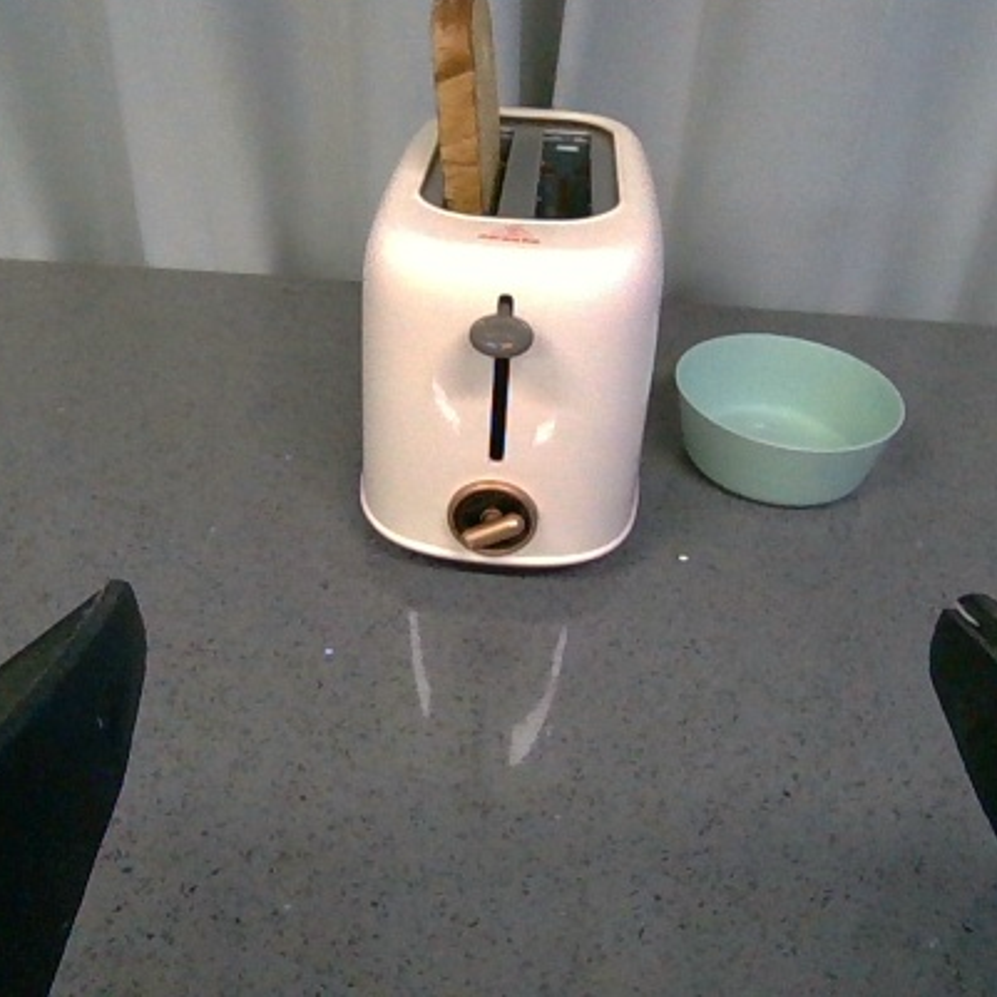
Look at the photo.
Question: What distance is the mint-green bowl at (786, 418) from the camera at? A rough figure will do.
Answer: Approximately 58cm

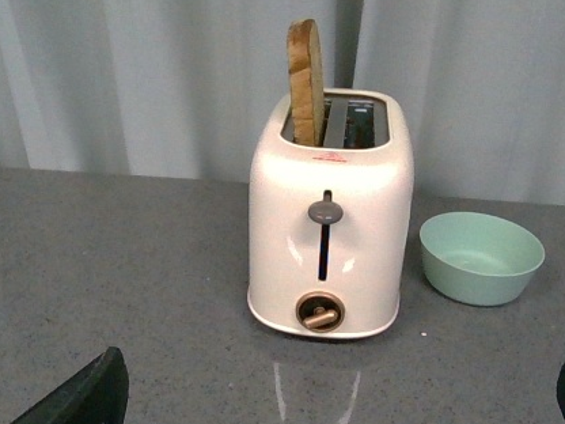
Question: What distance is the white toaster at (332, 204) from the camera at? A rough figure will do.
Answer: Approximately 37cm

